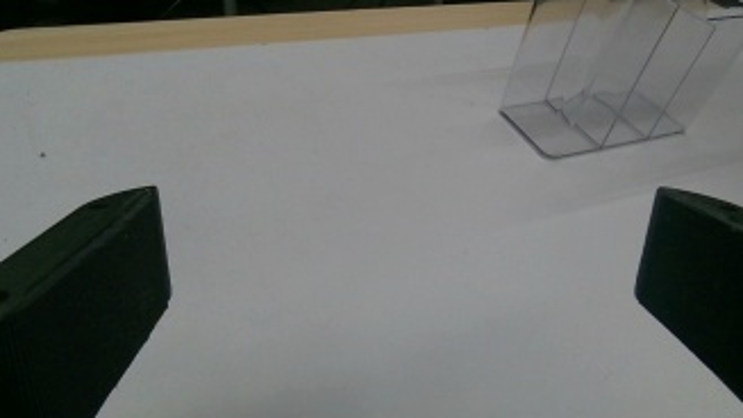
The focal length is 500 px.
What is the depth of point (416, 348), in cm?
20.3
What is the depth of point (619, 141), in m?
0.33
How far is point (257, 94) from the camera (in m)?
0.33
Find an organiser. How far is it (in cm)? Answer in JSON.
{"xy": [628, 53], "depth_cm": 26.6}
